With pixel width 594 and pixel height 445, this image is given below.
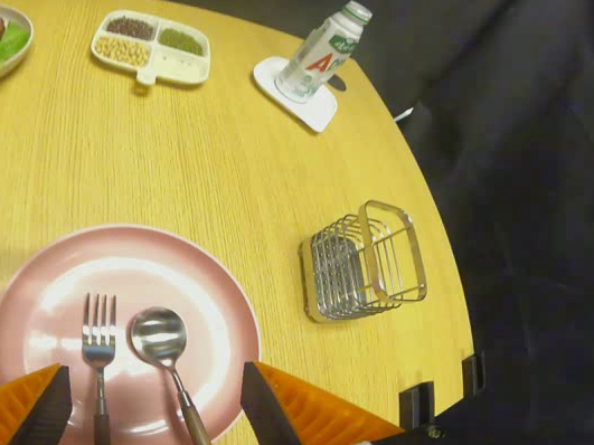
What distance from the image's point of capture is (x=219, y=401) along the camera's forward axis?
238 mm

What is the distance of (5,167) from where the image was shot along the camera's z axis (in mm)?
236

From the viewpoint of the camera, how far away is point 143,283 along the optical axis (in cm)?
25.8

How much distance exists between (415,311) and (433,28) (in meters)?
0.729

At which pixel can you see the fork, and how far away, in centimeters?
(100, 359), 21.1 centimeters

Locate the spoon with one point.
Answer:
[166, 357]

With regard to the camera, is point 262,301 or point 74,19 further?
point 74,19

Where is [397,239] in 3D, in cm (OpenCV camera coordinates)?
(14.7, 2.7, 51.4)

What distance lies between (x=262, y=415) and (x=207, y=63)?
47.5 centimetres

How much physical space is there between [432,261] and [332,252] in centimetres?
27.1

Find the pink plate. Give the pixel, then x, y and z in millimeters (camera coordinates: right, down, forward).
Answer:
(65,281), at (-162, 50, 221)

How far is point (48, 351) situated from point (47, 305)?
39 millimetres

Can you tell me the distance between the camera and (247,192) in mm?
383

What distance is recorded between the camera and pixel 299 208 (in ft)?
1.370

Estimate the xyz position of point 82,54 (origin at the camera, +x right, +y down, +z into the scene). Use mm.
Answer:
(-245, -249, 354)

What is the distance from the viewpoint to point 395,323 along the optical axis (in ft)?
1.403

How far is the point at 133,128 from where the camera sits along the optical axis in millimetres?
339

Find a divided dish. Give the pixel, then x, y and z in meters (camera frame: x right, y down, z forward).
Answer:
(152, 46), at (-0.171, -0.275, 0.412)

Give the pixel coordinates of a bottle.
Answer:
(324, 51)

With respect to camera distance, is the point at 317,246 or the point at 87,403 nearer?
the point at 87,403

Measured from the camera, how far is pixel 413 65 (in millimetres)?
853

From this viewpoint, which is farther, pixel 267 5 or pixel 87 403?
pixel 267 5

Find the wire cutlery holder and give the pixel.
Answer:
(363,262)
